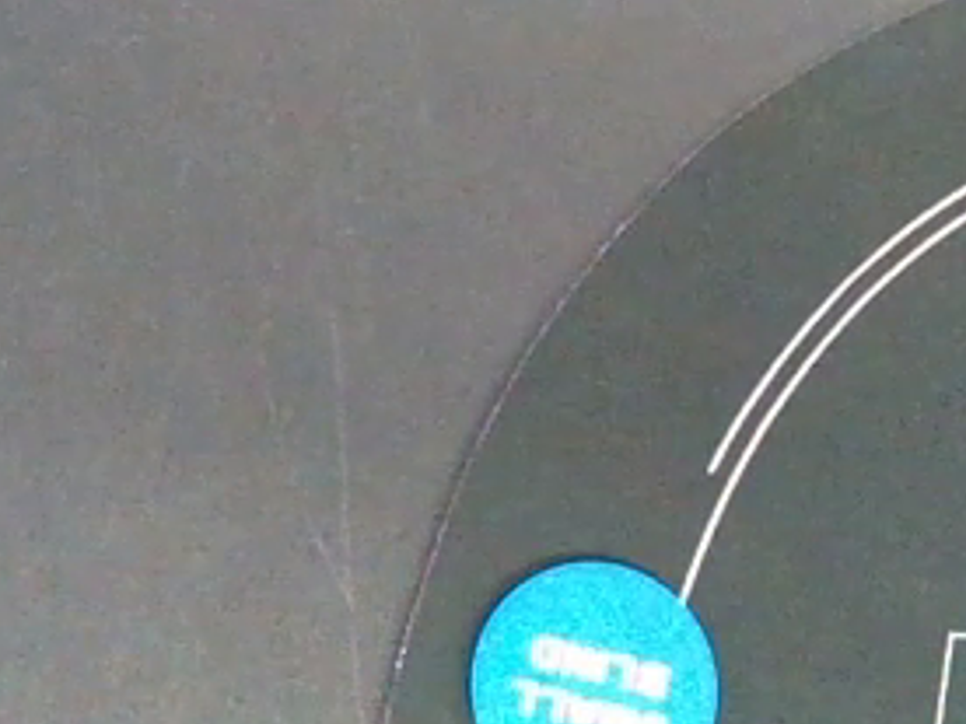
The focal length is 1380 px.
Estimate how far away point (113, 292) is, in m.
0.28
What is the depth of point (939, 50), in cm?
33.0
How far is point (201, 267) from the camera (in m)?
0.29
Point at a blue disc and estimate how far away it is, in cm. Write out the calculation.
Position in the image: (596, 687)
Opposite edges: (470, 689), (719, 689)
Apparent size = 719 - 470 = 249 px
Physical size: about 4.8 cm
Depth = focal length * physical size / apparent size = 1380 * 4.8 / 249 = 26.6 cm
